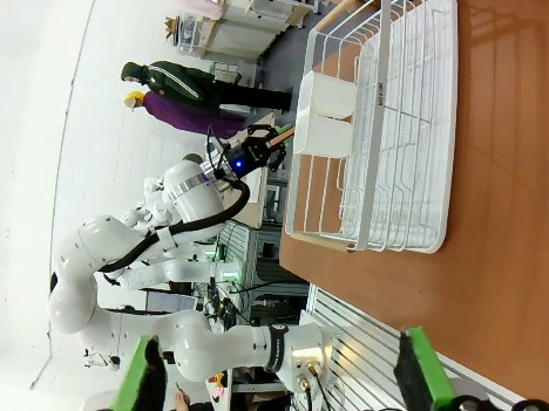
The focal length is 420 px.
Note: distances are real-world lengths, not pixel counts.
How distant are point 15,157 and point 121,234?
4.03 meters

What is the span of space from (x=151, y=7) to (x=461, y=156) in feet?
15.21

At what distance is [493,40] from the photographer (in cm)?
52.1

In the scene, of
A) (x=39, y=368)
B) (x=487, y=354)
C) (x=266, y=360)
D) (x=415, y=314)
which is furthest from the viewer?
(x=39, y=368)

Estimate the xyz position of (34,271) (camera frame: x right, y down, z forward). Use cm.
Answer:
(-260.8, 66.9, 406.6)

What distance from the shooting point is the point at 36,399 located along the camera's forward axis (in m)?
3.28

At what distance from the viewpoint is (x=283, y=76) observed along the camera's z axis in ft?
13.74

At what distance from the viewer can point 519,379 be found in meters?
0.41

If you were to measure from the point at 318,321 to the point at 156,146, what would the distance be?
12.049 ft

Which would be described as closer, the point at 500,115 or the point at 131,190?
the point at 500,115

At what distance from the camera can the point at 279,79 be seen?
429.2cm

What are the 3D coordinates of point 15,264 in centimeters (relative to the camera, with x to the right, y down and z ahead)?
(-282.2, 58.9, 400.4)

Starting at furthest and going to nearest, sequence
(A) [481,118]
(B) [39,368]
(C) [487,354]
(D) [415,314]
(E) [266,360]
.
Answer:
(B) [39,368] > (E) [266,360] > (D) [415,314] > (A) [481,118] > (C) [487,354]

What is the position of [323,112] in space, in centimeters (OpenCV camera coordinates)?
(9.0, -17.4, 77.7)

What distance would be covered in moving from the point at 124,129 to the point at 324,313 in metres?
3.79

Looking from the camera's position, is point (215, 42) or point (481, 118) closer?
point (481, 118)

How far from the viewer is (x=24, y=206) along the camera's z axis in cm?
402.1

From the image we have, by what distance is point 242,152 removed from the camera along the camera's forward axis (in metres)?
1.00

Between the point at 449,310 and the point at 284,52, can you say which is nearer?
the point at 449,310

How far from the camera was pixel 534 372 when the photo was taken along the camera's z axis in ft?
1.28

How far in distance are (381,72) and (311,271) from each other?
2.246 ft

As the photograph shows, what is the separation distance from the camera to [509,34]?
19.19 inches

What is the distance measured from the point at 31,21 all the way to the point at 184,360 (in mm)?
4617
